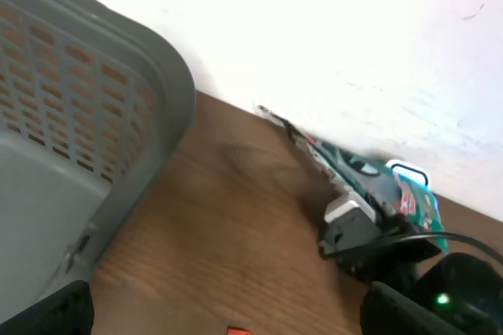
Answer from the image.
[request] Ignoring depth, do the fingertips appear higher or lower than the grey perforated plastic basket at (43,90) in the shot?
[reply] lower
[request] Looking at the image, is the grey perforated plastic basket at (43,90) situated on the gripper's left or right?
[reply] left
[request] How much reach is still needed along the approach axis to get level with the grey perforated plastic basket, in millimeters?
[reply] 307 mm
